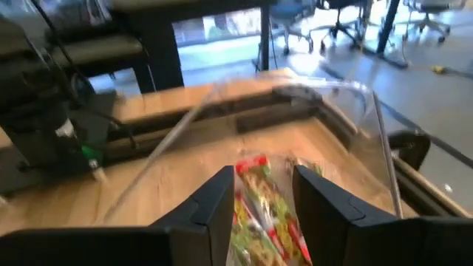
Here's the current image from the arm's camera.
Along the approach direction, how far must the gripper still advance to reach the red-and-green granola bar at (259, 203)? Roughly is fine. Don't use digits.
one hundred six millimetres
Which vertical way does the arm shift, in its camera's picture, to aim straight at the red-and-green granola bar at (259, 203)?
down
